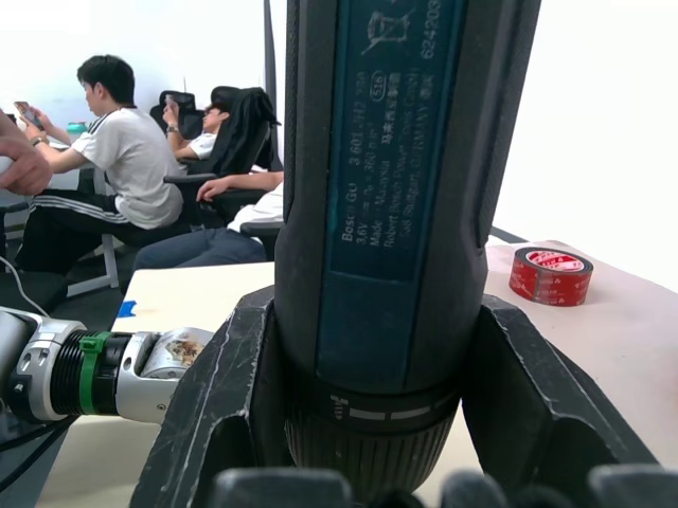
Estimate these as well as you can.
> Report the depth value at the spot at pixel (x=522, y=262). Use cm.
57.0 cm
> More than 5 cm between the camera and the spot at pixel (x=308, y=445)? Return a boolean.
true
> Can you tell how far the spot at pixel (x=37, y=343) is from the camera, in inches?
10.8 in
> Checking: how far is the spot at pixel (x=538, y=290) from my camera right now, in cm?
56.6 cm
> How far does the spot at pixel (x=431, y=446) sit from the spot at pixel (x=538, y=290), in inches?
21.7 in
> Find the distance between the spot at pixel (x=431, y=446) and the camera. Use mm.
78 mm
